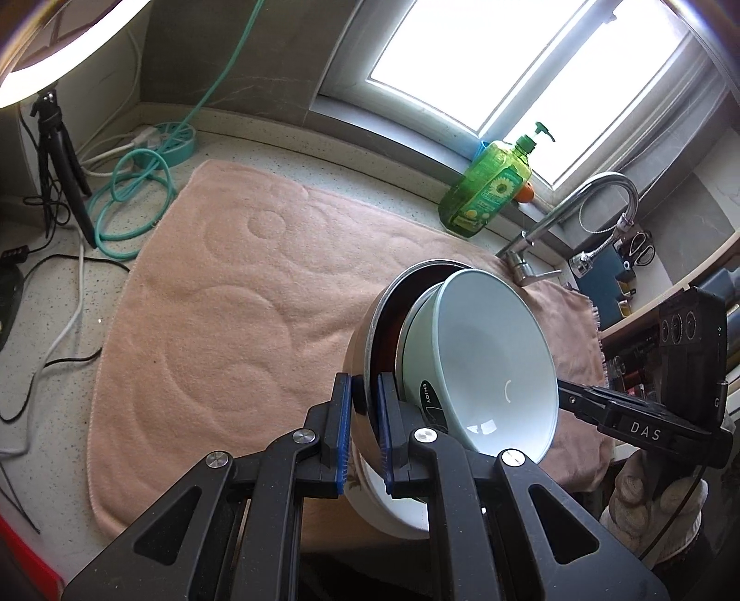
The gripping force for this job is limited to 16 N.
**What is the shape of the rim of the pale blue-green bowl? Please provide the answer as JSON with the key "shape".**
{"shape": "round"}

**Between the green dish-soap bottle at (486, 190) and the pink embossed towel at (241, 296), what's closest to the camera? Tell me briefly.**
The pink embossed towel, by the look of it.

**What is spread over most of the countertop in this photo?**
A pinkish cloth with an embossed pattern is spread over most of the countertop.

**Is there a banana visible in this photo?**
No, there is no banana visible in this photo.

**Quick one: depth of the nested pale blue-green ceramic bowl at (490, 365)? Report lengths in cm. Tell me briefly.**
About 16.4 cm from the camera.

**Report the depth value at the chrome tap at (566, 206). Report lengths in cm. Tell me briefly.**
It's roughly 37.8 cm from the lens.

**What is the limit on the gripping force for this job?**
The gripping force is limited to 16 N.

